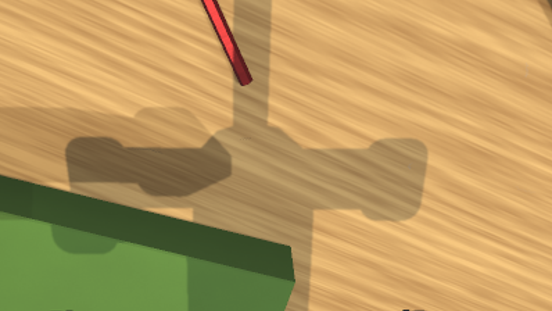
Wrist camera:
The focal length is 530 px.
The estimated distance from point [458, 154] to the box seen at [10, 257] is 200 mm.
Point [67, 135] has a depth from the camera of 231 mm.
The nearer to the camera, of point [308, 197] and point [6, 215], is point [6, 215].
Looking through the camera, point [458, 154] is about 243 mm away.
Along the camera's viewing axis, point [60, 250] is 219 mm out.
